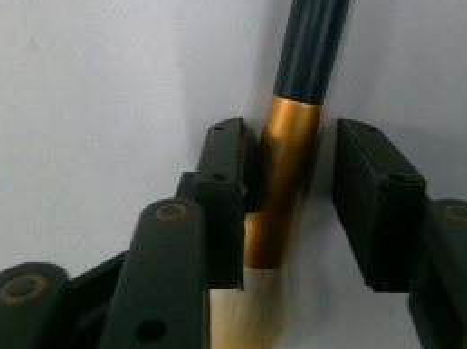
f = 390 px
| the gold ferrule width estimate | 1.2 cm |
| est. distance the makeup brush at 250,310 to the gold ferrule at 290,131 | 4.5 cm |
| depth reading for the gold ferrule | 8.6 cm |
